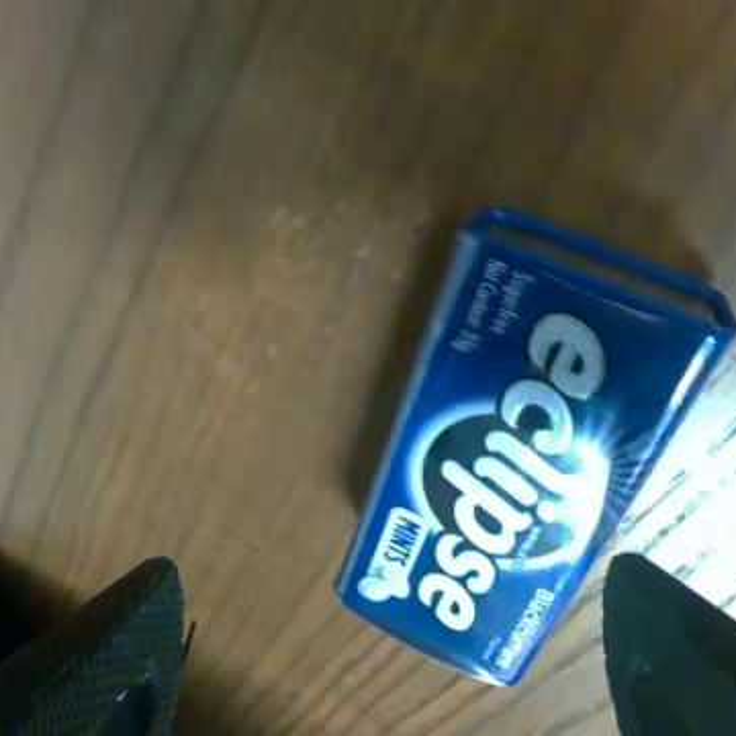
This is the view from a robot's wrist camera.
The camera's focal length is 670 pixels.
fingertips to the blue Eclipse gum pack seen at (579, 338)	4.7 cm
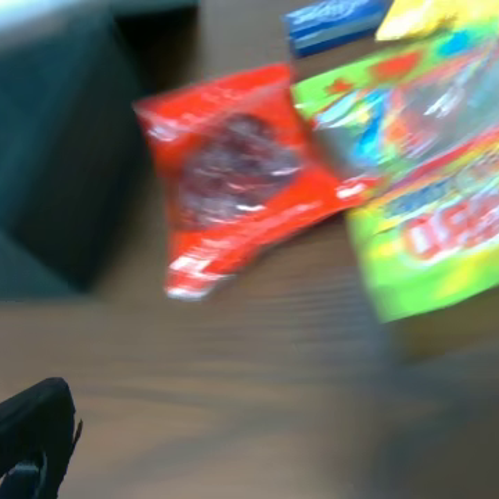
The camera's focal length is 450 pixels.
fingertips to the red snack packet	16.5 cm
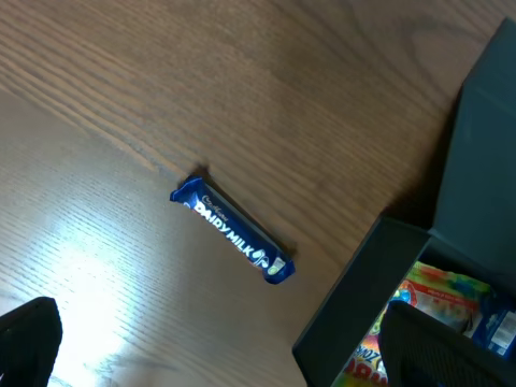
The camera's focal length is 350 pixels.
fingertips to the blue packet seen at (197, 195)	24.0 cm
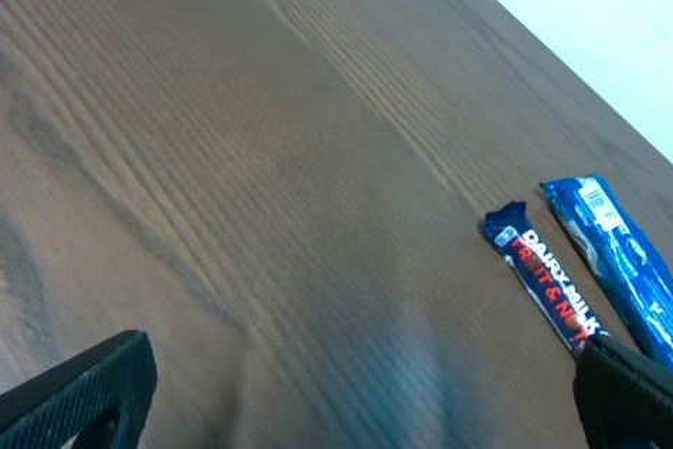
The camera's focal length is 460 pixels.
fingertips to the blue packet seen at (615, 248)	30.1 cm
